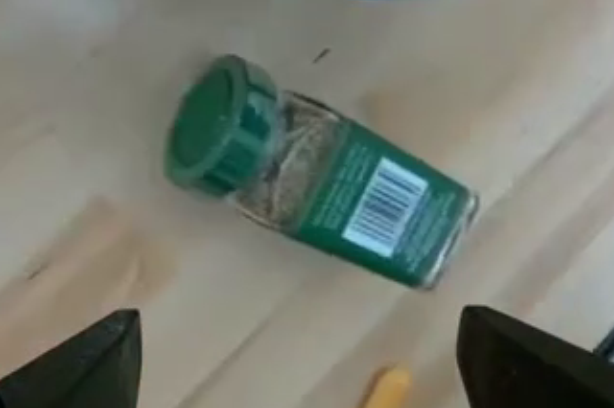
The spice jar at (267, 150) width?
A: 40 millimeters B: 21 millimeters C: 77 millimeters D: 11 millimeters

A: 40 millimeters

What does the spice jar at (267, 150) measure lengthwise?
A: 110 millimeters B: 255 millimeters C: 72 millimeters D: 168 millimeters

A: 110 millimeters

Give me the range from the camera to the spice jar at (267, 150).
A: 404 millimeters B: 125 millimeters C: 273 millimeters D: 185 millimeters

D: 185 millimeters

